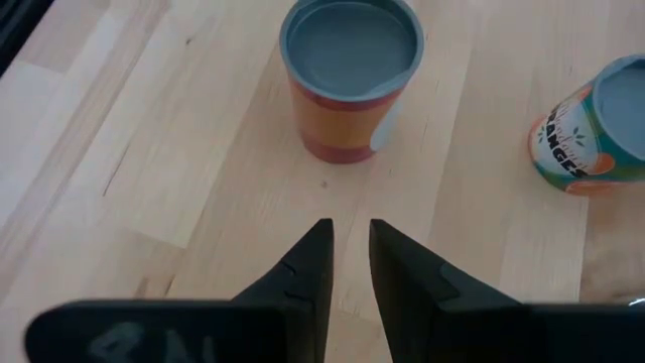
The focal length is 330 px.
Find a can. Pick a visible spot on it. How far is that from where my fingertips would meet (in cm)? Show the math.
Where the fingertips would meet: at (354, 238), depth ≈ 10.9 cm
Can: at (350, 39), depth ≈ 15.4 cm
Forward = object depth - fingertip depth = 15.4 - 10.9 = 4.5 cm
Right of the fingertips ≈ 0.3 cm
Down from the fingertips ≈ -8.6 cm
Straight-line distance = √(forward² + right² + down²) = √(4.5² + 0.3² + (-8.6)²) = 9.7 cm
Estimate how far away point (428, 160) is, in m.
0.219
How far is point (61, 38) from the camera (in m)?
0.248
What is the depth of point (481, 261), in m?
0.200
